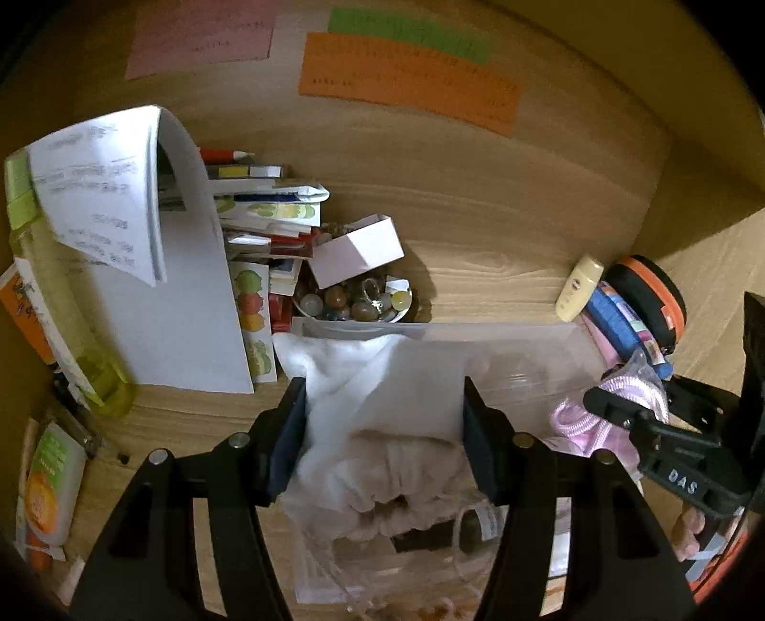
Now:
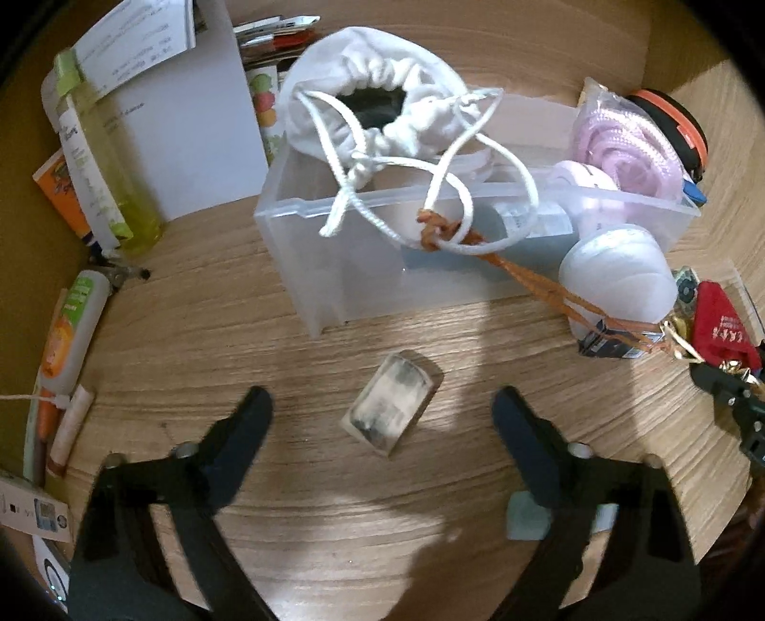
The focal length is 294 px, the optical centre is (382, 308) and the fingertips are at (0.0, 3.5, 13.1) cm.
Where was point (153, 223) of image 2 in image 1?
[124, 389]
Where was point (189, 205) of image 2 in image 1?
[162, 379]
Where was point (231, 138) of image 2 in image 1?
[210, 340]
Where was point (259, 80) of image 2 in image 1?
[246, 276]
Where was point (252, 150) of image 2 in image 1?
[234, 356]
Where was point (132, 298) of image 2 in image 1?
[112, 478]
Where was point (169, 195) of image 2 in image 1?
[140, 364]
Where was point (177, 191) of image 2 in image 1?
[149, 364]
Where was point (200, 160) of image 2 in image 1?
[175, 348]
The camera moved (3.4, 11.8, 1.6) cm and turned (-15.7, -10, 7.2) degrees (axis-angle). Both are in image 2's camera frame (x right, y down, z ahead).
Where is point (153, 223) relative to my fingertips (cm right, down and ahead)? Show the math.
Same point in image 1: (124, 389)
Lens distortion: too large to triangulate
Estimated depth ≈ 20.1 cm
Right of the camera ≈ -21.0 cm
Down from the camera ≈ -7.8 cm
Offset = (right, down, depth) - fingertips = (-21.0, -7.8, 20.1) - (0.0, 3.5, 13.1) = (-21.0, -11.3, 7.0) cm
Between the fingers? no
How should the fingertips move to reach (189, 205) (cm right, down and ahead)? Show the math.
Same point in image 1: (162, 379)
Lens distortion: too large to triangulate
Estimated depth ≈ 21.8 cm
Right of the camera ≈ -18.0 cm
Down from the camera ≈ -9.6 cm
Offset = (right, down, depth) - fingertips = (-18.0, -9.6, 21.8) - (0.0, 3.5, 13.1) = (-18.0, -13.1, 8.7) cm
Between the fingers? no
